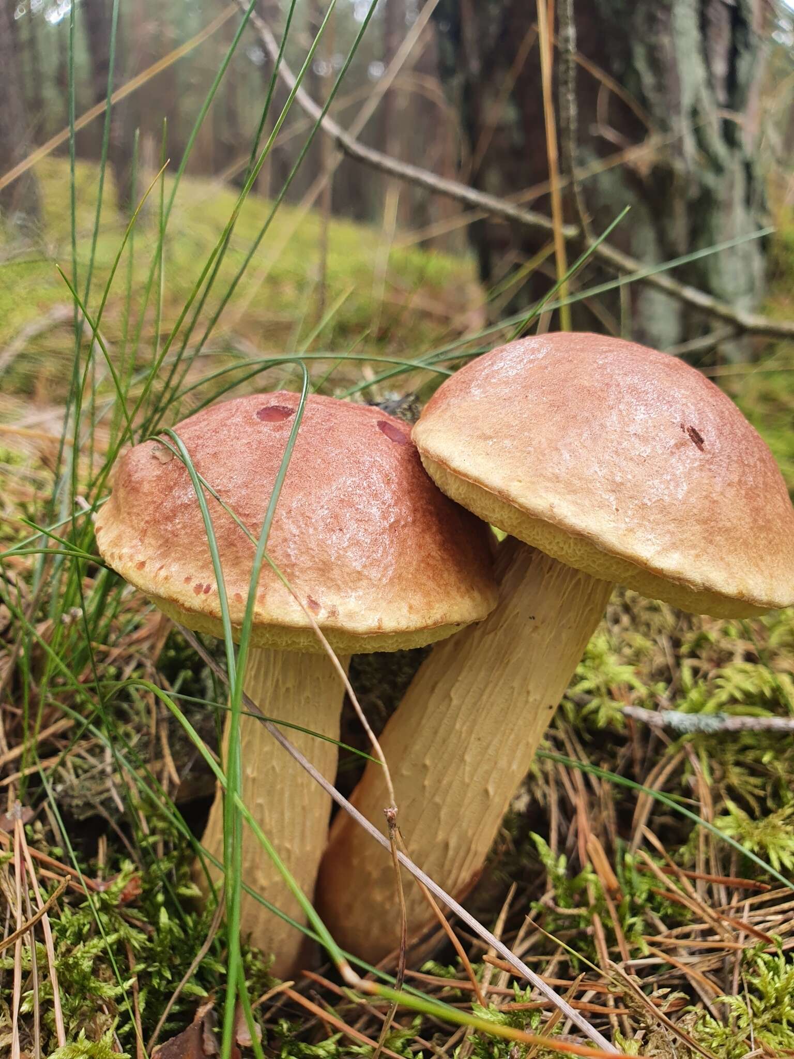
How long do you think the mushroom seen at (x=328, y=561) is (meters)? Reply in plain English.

Measured end to end, the mushroom seen at (x=328, y=561) is approximately 0.119 meters.

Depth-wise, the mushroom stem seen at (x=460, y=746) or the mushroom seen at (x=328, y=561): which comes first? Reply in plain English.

Checking the mushroom stem seen at (x=460, y=746) against the mushroom seen at (x=328, y=561), the one with less depth is the mushroom.

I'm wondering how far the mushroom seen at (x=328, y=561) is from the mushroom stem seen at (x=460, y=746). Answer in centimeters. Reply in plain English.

Taking depth into account, the mushroom stem seen at (x=460, y=746) and the mushroom seen at (x=328, y=561) are 7.3 centimeters apart.

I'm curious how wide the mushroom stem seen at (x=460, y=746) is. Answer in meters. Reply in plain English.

A grasp on the mushroom stem seen at (x=460, y=746) requires a jaw opening of about 0.035 meters.

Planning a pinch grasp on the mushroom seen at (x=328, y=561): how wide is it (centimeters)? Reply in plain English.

Width-wise, the mushroom seen at (x=328, y=561) comes in at 8.0 centimeters.

